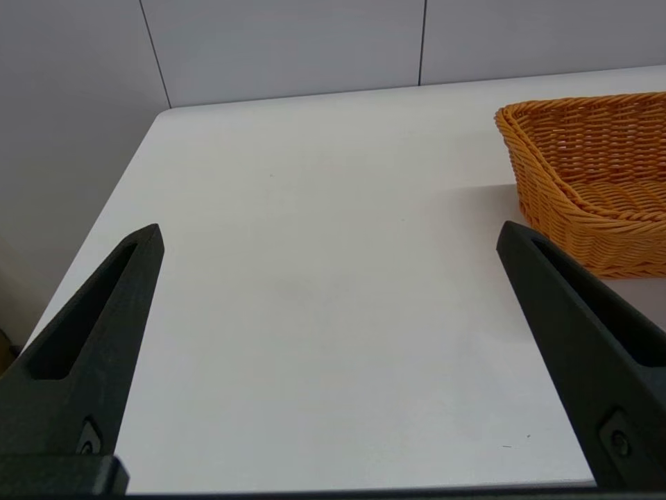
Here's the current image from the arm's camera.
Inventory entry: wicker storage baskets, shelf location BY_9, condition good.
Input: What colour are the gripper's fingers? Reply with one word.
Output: Black
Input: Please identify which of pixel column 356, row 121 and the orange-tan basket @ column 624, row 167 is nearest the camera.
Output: The orange-tan basket @ column 624, row 167
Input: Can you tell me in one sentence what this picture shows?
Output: A robot gripper's two dark fingers reach over a mostly empty white table, with a woven basket at the right edge and grey panels behind.
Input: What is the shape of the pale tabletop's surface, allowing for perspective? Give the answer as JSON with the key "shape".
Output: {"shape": "rectangular"}
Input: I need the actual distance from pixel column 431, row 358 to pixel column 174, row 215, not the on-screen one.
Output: 308 mm
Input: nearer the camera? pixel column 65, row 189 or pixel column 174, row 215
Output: Pixel column 174, row 215
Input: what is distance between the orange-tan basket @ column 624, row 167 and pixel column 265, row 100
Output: 485 mm
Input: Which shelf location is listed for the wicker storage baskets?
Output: Shelf BY_9
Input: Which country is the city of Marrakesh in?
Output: Morocco
